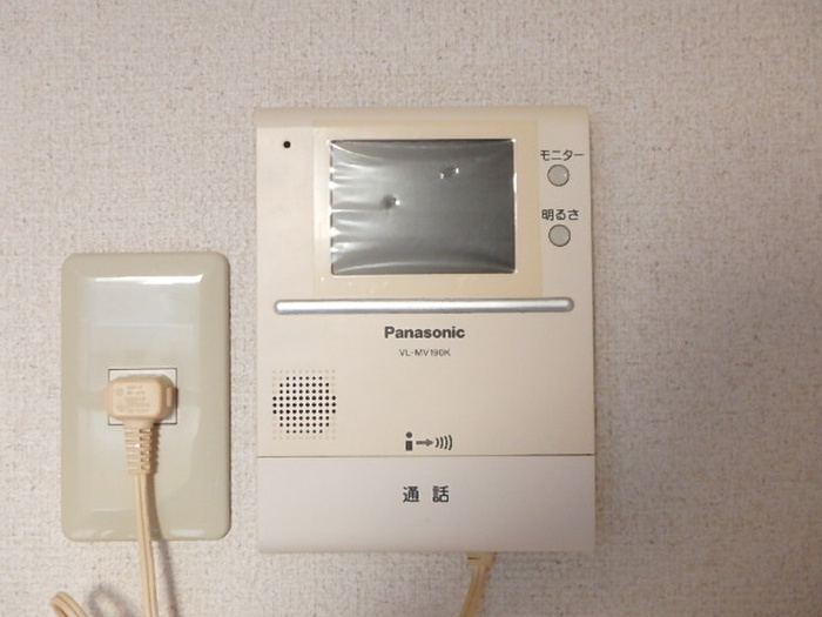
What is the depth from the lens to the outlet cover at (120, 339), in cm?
48.1
